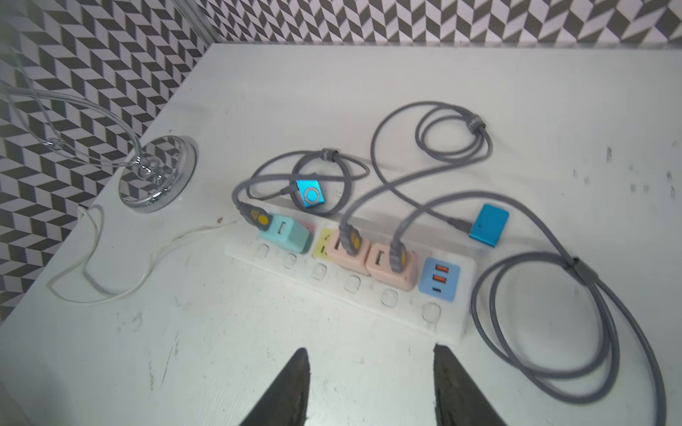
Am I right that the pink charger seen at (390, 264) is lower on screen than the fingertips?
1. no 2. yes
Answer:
1.
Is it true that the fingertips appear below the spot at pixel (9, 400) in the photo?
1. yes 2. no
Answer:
2.
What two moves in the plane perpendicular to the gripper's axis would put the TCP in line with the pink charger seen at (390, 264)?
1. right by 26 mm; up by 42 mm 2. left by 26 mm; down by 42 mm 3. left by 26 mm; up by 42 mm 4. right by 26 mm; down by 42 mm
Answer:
4.
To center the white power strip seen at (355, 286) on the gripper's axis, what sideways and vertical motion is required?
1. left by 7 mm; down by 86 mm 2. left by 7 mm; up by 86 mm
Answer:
1.
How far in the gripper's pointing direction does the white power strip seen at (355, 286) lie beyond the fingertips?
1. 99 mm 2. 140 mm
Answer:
2.
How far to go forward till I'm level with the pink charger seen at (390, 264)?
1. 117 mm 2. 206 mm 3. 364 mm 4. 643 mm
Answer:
1.
